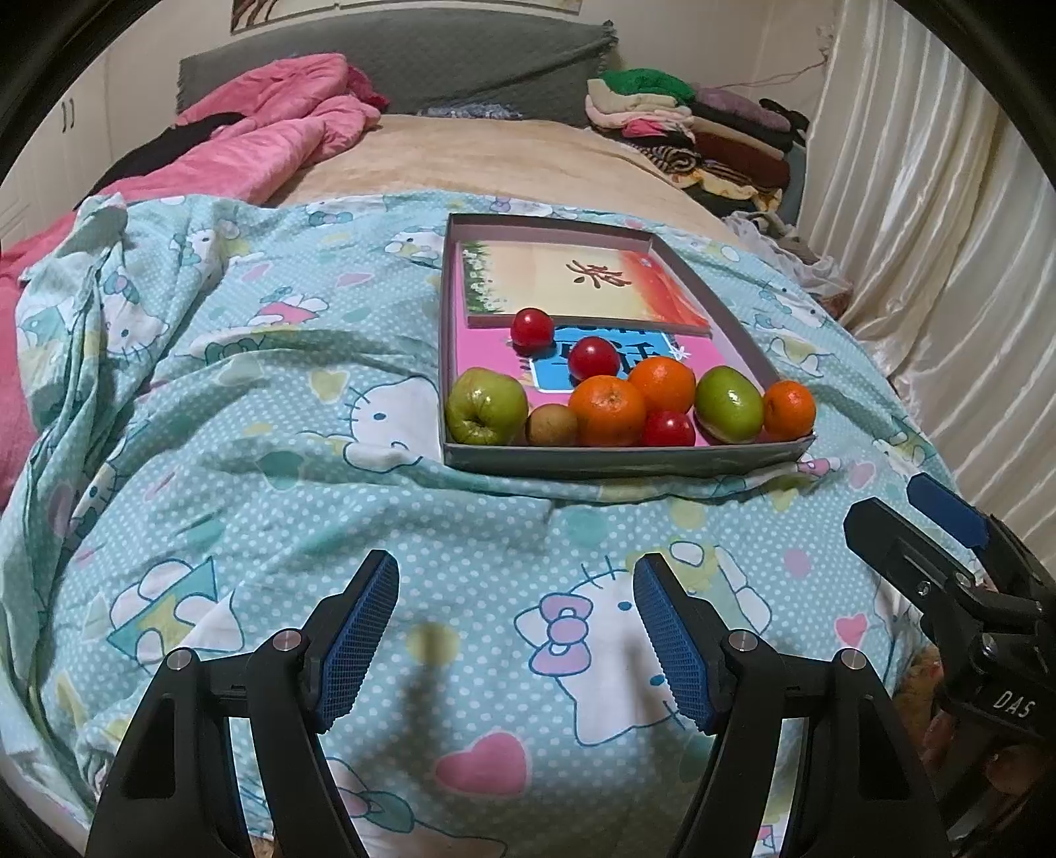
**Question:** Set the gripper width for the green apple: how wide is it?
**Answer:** Best guess: 1.5 inches.

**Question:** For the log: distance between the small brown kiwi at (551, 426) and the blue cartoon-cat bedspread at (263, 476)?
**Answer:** About 5.8 inches.

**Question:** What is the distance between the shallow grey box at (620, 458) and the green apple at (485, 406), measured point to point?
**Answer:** My estimate is 2.6 inches.

